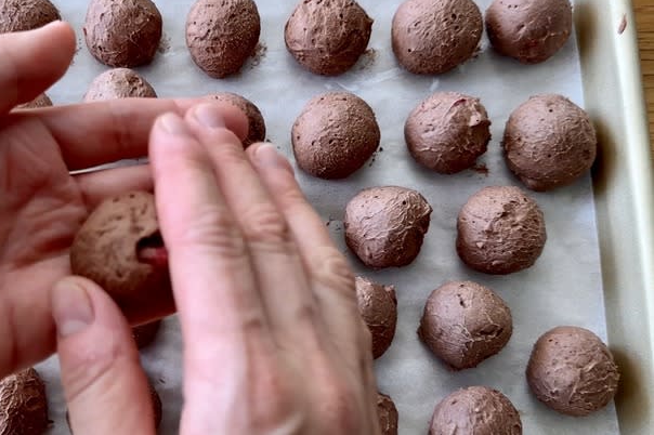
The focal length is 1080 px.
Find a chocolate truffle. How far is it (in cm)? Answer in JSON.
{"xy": [126, 256], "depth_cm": 28.3}
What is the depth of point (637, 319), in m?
0.384
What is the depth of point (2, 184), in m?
0.303
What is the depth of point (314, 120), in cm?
39.7
